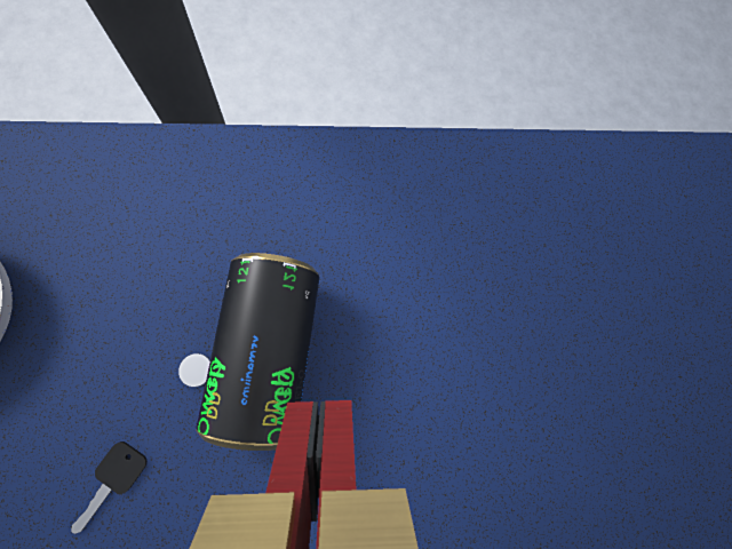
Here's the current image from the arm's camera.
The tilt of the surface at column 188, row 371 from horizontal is 0 degrees.
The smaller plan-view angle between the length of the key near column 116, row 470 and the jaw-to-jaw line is 55 degrees.
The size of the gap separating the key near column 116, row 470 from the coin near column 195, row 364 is 5.5 centimetres.
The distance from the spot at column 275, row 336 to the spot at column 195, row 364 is 9.3 centimetres.
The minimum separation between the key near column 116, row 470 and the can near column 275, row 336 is 5.6 centimetres.
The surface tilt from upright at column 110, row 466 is 90 degrees.
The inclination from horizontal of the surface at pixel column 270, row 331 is 12 degrees.
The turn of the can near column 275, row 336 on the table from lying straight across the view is 84 degrees.
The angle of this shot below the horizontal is 74 degrees.
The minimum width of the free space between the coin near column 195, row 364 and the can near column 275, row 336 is 1.7 centimetres.
